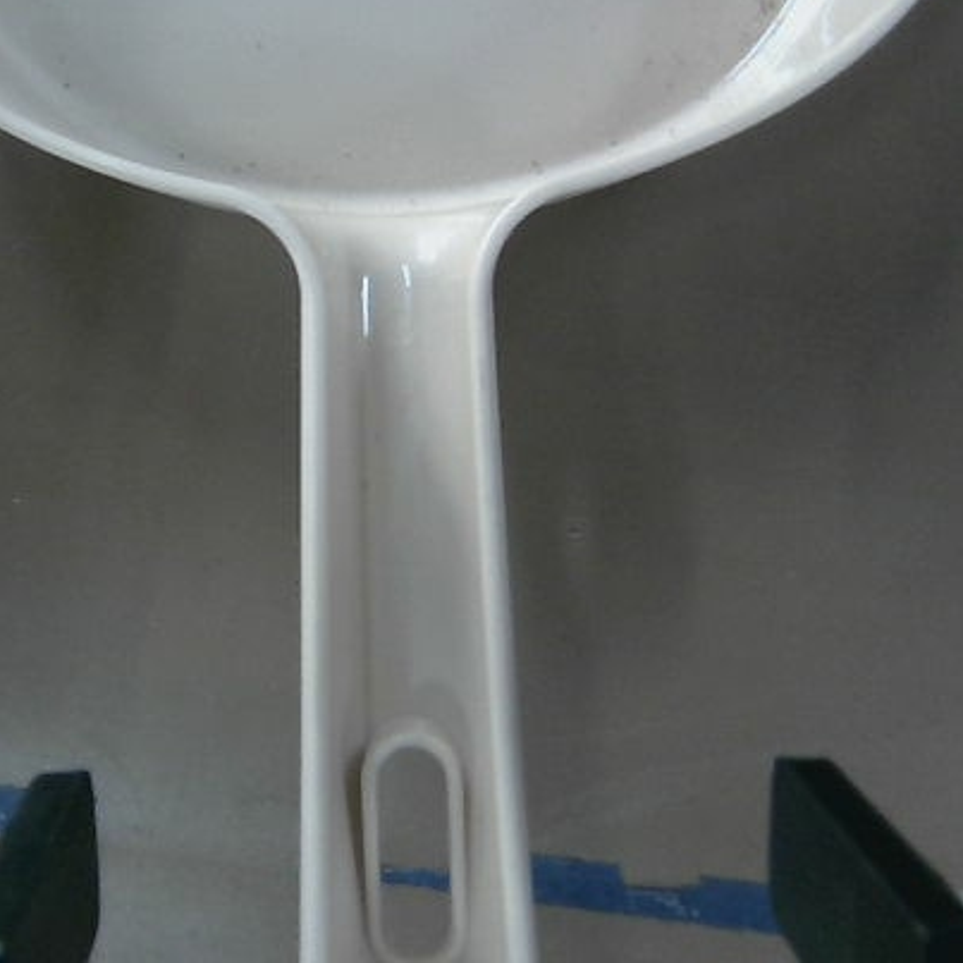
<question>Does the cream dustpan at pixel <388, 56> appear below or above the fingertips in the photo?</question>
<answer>above</answer>
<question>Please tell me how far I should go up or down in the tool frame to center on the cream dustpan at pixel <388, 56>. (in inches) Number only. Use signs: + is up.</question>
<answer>+4.7</answer>
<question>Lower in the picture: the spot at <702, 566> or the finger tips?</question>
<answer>the finger tips</answer>
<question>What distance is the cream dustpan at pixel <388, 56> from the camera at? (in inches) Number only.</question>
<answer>9.3</answer>
